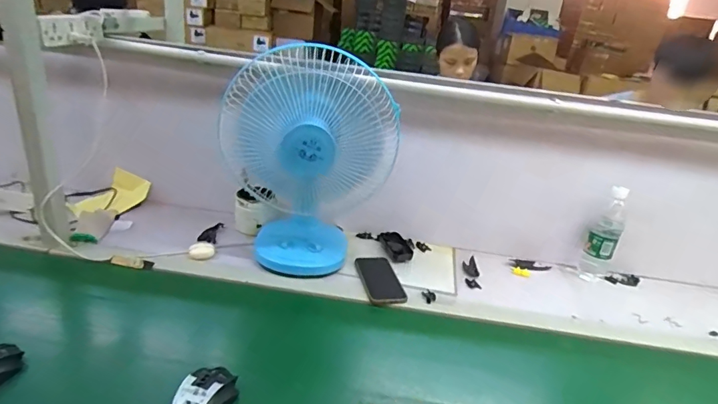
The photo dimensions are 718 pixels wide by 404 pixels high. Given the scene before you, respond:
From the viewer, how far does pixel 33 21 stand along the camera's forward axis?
82.0 centimetres

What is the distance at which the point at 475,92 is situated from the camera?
0.972 metres

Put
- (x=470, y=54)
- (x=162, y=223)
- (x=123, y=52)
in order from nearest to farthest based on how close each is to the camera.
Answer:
(x=123, y=52), (x=162, y=223), (x=470, y=54)

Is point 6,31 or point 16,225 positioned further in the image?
point 16,225

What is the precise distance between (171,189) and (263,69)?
0.837 meters

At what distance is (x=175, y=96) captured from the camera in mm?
1192

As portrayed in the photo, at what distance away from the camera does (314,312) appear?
901mm

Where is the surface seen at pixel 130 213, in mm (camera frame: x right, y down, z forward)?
(-563, 27, 1107)

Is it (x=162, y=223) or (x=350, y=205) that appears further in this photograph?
(x=162, y=223)

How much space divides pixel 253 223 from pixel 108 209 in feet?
1.154

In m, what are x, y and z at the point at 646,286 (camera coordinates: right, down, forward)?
(0.673, 0.198, 1.056)

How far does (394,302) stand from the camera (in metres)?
0.886

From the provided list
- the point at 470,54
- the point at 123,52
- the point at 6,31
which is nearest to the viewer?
the point at 6,31

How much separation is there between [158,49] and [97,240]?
1.475 ft

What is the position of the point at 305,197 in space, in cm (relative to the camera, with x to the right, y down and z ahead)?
(-11.1, -0.9, 94.0)

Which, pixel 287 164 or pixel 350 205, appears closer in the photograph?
pixel 287 164

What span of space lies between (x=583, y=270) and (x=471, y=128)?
440mm

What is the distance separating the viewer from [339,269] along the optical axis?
0.972 m

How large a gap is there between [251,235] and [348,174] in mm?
327

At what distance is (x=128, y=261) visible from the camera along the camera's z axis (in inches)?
35.95

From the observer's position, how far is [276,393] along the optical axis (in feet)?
2.865

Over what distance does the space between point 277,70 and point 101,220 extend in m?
0.591

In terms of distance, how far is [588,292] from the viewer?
3.272 ft
